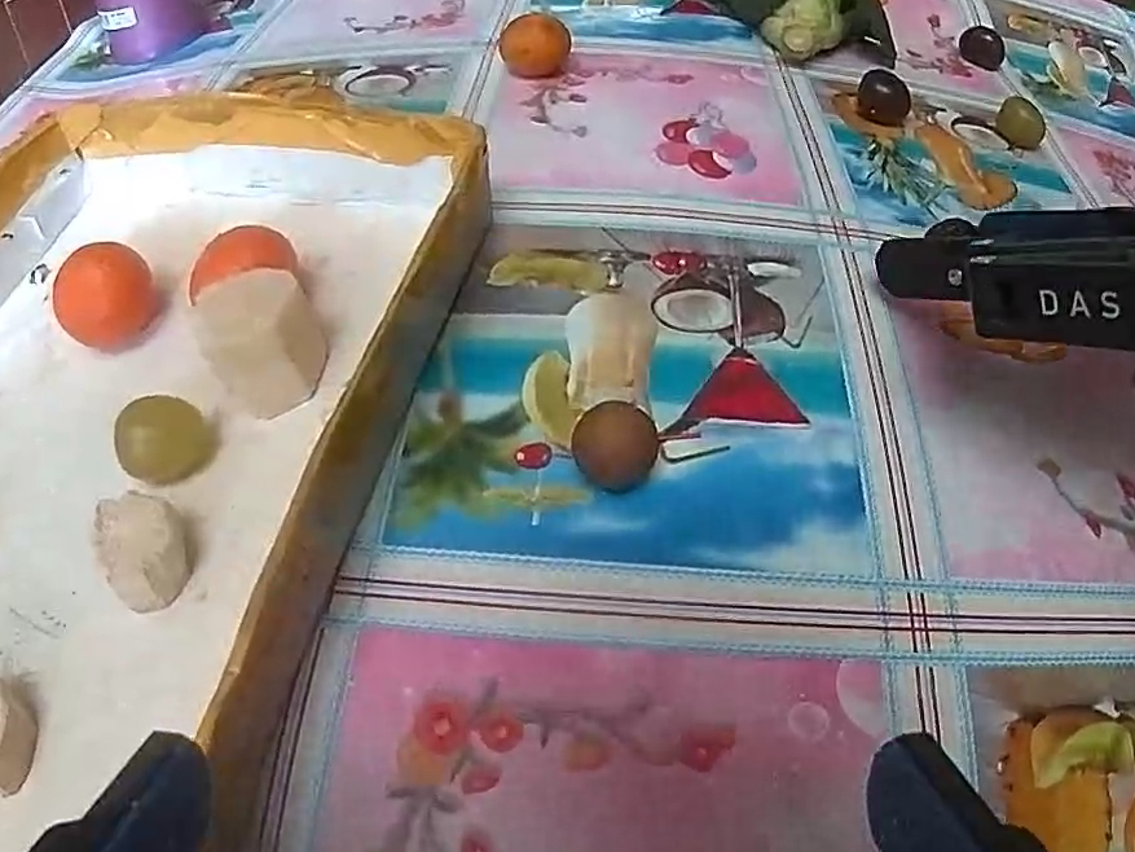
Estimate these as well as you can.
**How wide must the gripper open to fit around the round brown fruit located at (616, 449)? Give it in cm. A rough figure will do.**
2

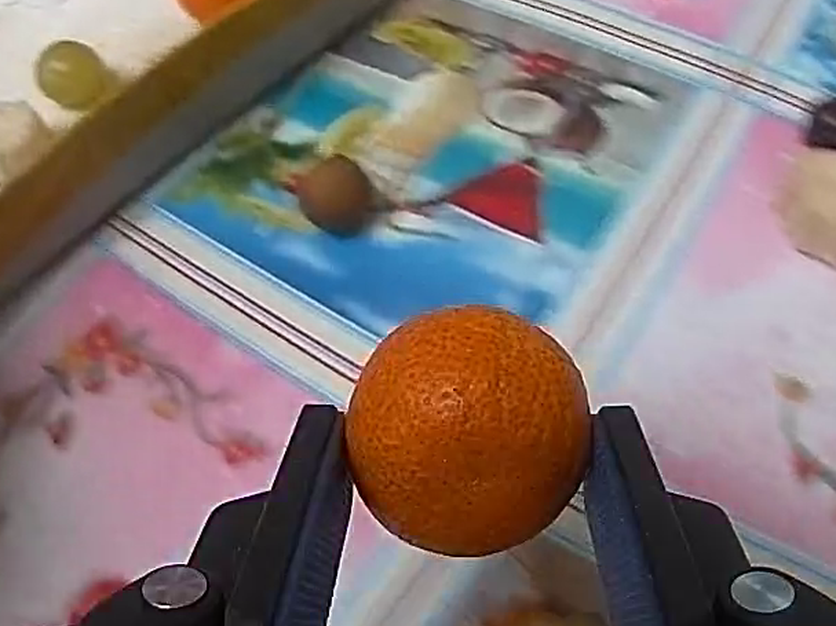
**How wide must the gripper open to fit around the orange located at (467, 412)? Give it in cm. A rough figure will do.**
3

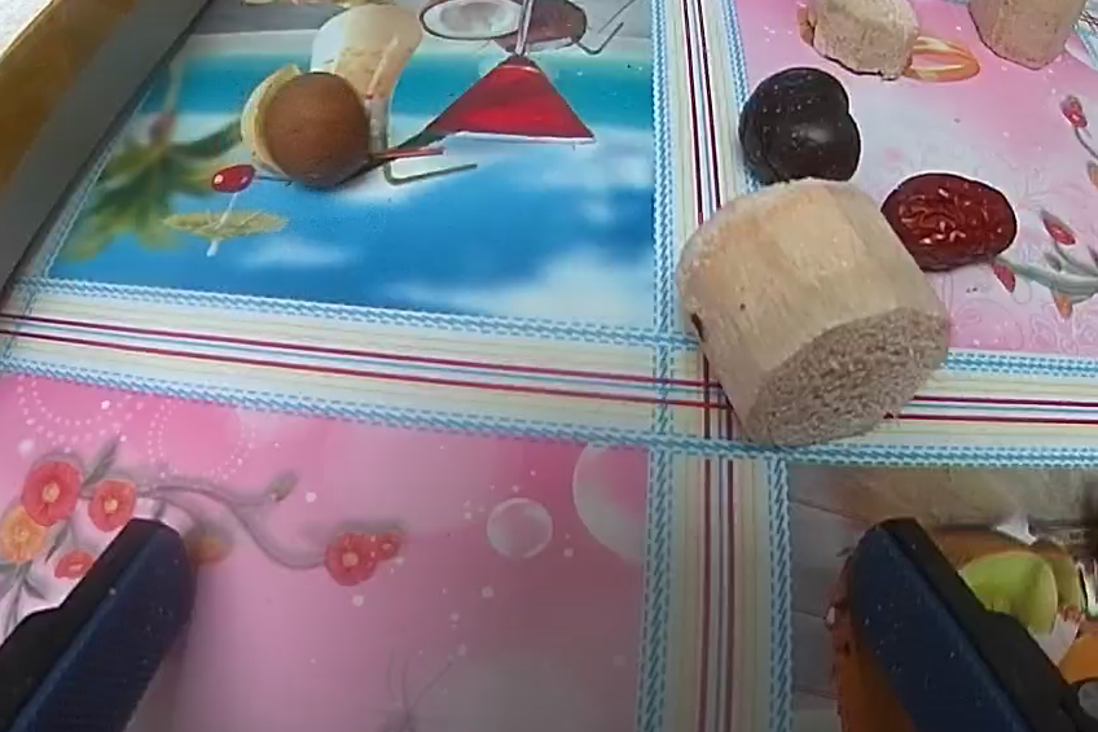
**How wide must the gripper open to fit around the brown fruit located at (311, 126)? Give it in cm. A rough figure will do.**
2

